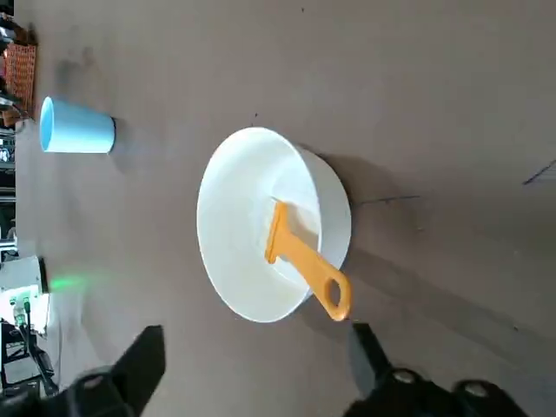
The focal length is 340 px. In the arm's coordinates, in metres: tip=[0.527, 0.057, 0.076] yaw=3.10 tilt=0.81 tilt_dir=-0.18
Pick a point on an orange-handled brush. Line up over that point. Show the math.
Orange-handled brush: pixel (301, 258)
Where the gripper would land: (354, 296)
Offset right in the image ≈ -0.002 m
Offset up in the image ≈ 0.029 m
Image right, in the arm's axes = (cos(yaw), sin(yaw)) = (cos(3.10), sin(3.10)) = (-0.999, 0.042)
Image up, in the arm's axes = (-sin(yaw), cos(yaw)) = (-0.042, -0.999)
Move = offset right × image right + offset up × image up = -0.002 × (-0.999, 0.042) + 0.029 × (-0.042, -0.999) = (0.001, -0.029) m
New position = tip + move = (0.527, 0.057) + (0.001, -0.029) = (0.528, 0.028) m
Distance to move = √(0.001² + (-0.029)²) = 0.029 m
Lined up already (within 0.02 m)? 0.029 ≥ 0.02, so no
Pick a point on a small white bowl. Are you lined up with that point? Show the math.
Small white bowl: pixel (235, 208)
Where the gripper would land: (354, 296)
Offset right in the image ≈ -0.088 m
Offset up in the image ≈ 0.054 m
Image right, in the arm's axes = (cos(yaw), sin(yaw)) = (cos(3.10), sin(3.10)) = (-0.999, 0.042)
Image up, in the arm's axes = (-sin(yaw), cos(yaw)) = (-0.042, -0.999)
Move = offset right × image right + offset up × image up = -0.088 × (-0.999, 0.042) + 0.054 × (-0.042, -0.999) = (0.086, -0.058) m
New position = tip + move = (0.527, 0.057) + (0.086, -0.058) = (0.613, -0.001) m
Distance to move = √(0.086² + (-0.058)²) = 0.104 m
Lined up (within 0.02 m)? 0.104 ≥ 0.02, so no
